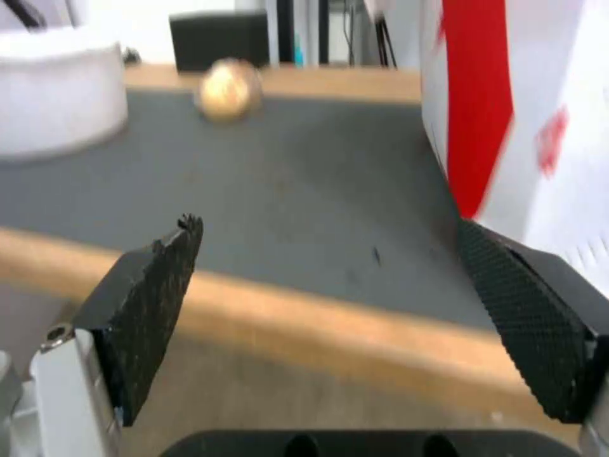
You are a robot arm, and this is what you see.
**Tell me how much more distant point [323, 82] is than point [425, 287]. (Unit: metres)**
0.414 m.

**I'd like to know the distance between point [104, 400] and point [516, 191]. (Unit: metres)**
0.195 m.

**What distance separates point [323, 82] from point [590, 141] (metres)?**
0.531 m.

